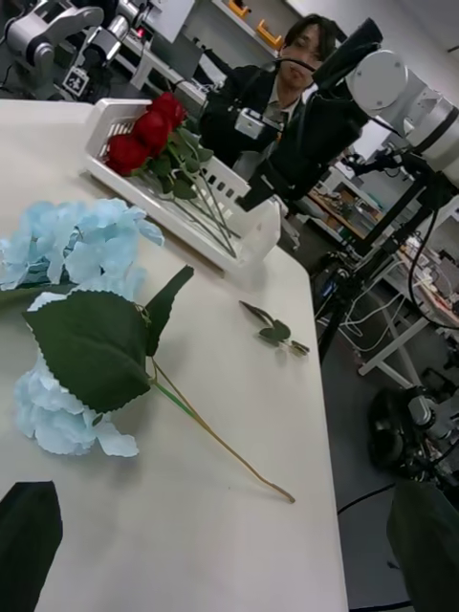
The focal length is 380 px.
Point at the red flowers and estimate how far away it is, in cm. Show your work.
Pixel: (143, 134)
Edges: (134, 123), (160, 152)
Apparent size = √((160 − 134)² + (152 − 123)²) = 39 px
Actual size ≈ 6.8 cm
Distance from the camera = focal length × actual size ÷ apparent size = 380 × 6.8 ÷ 39 = 66.3 cm
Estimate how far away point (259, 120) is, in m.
0.56
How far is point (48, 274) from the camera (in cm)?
34.3
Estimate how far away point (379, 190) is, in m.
4.93
